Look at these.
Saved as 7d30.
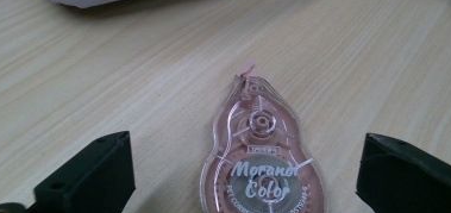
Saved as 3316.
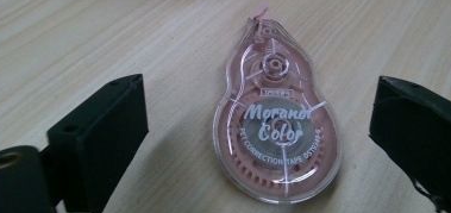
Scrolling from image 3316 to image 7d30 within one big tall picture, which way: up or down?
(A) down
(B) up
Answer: B
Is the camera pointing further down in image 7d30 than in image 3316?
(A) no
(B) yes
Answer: A
